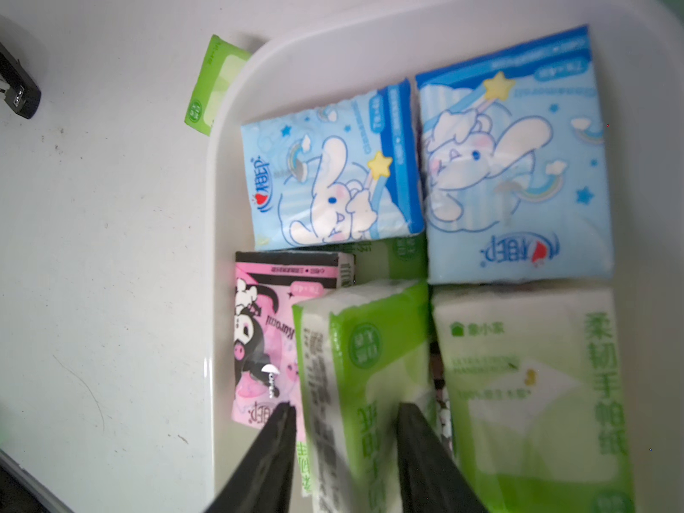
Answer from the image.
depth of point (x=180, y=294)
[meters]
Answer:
Around 0.212 m.
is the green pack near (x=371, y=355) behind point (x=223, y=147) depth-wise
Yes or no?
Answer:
No.
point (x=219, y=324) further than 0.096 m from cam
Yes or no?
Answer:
Yes.
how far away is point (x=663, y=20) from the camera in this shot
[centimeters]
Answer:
Close to 8.1 cm.
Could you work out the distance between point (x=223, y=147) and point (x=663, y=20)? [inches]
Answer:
~5.8 in
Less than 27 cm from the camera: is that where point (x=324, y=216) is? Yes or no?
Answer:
Yes.
